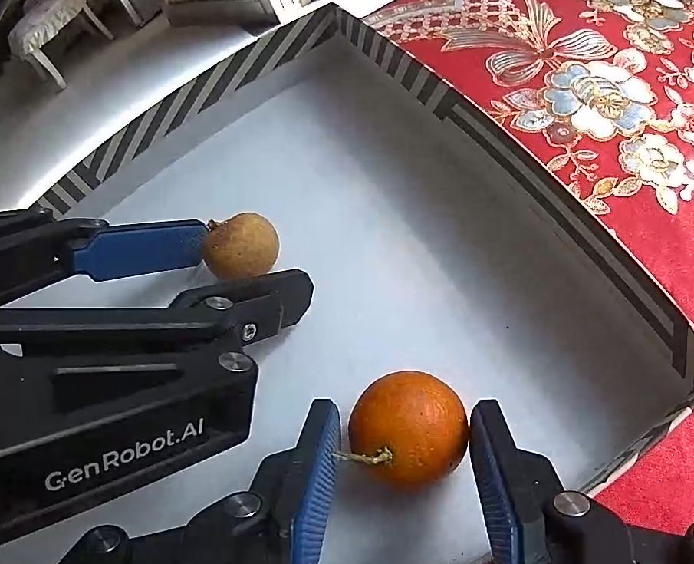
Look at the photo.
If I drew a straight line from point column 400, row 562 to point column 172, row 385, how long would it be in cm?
About 9.0 centimetres.
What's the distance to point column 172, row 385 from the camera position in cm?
About 8.0 centimetres.
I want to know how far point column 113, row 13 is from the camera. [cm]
About 227.6 centimetres.
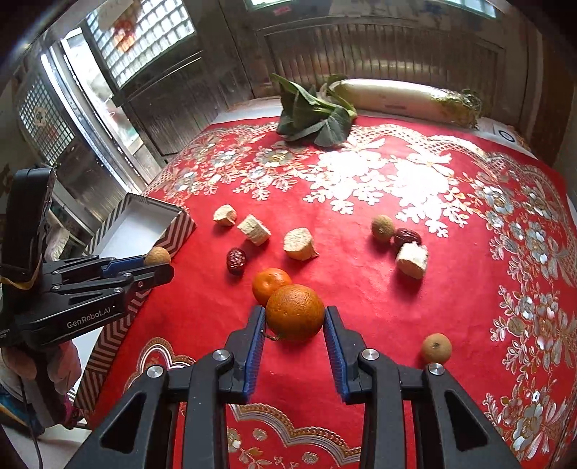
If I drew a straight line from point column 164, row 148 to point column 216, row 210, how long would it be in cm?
About 102.3 centimetres.
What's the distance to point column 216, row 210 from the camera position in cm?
About 28.5 centimetres.
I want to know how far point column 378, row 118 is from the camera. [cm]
About 32.2 centimetres.
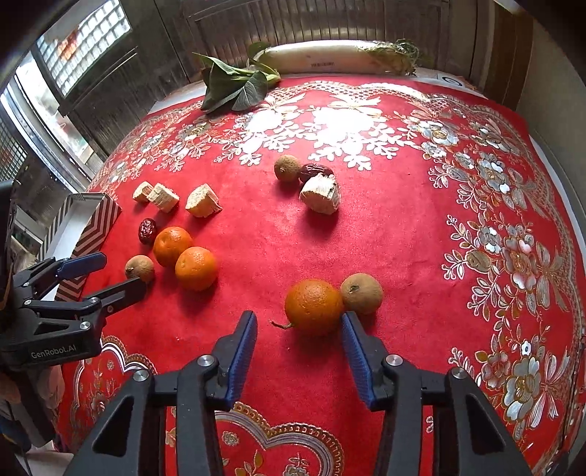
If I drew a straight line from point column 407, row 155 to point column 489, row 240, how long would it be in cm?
About 11.0 centimetres.
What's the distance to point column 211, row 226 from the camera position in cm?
About 18.4 centimetres.
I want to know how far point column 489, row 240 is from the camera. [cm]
About 13.4 centimetres.
